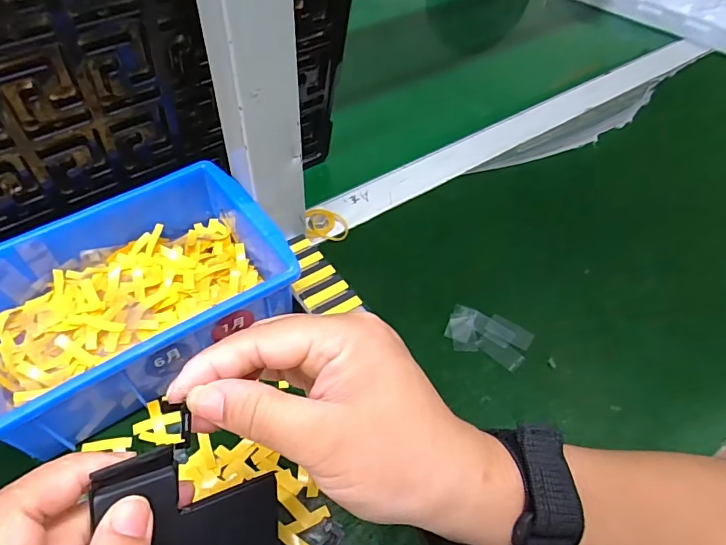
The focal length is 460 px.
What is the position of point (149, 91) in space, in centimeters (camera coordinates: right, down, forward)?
(-13.9, -11.5, 30.5)

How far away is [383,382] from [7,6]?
250mm

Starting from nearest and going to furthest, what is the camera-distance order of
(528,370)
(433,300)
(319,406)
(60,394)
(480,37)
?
1. (319,406)
2. (60,394)
3. (528,370)
4. (433,300)
5. (480,37)

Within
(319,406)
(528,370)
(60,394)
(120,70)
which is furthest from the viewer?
(528,370)

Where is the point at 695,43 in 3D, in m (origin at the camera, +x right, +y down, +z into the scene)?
(0.427, -0.289, 0.652)

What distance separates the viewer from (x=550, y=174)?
17.87 inches

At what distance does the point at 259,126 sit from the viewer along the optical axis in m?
0.289

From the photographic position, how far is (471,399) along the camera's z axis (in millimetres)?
304

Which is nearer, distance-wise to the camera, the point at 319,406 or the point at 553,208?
the point at 319,406

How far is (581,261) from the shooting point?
0.384 metres

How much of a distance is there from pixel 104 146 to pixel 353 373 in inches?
10.03

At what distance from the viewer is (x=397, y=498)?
0.152 metres

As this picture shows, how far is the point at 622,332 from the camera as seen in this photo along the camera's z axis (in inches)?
13.75

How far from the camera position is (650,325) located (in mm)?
359

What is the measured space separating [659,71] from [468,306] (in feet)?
1.505

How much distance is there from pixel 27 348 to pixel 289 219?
196mm

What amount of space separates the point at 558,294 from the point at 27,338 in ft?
1.246

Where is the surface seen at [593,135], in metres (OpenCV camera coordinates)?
(0.237, -0.138, 0.508)

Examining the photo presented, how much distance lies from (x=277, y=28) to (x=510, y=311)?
0.792 ft

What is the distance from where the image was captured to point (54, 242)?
305 mm

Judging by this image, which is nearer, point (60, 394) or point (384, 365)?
point (384, 365)

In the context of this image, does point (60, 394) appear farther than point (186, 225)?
No

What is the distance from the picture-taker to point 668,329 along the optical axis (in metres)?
0.358
